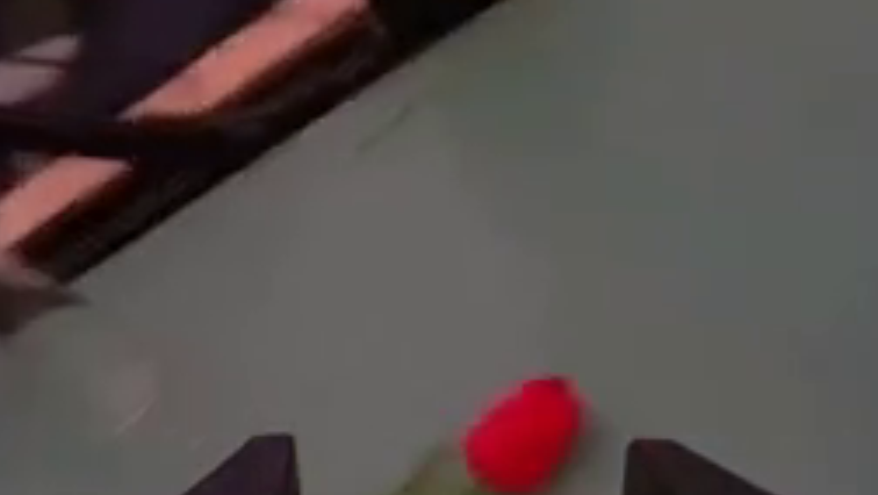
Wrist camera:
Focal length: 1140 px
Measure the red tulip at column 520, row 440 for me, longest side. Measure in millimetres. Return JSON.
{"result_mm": 47}
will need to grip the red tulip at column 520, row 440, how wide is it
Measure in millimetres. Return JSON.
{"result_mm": 31}
